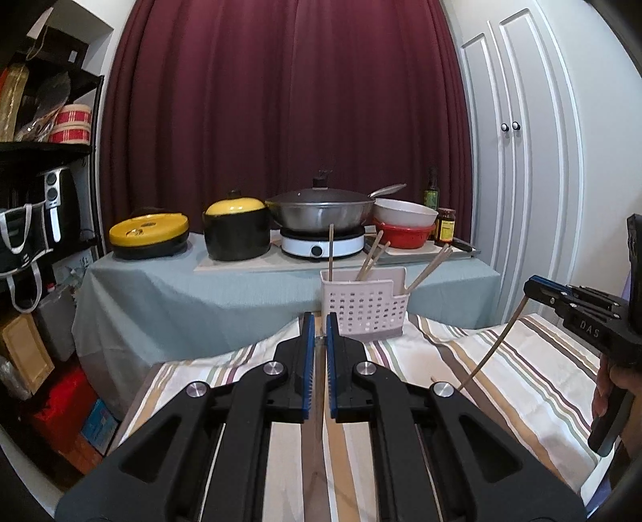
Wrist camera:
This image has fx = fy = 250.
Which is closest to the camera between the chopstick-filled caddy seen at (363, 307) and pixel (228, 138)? chopstick-filled caddy seen at (363, 307)
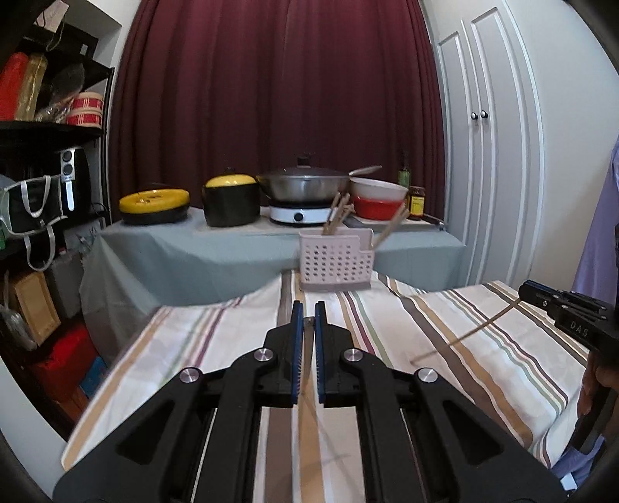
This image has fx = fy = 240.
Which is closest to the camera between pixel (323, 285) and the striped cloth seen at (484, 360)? striped cloth seen at (484, 360)
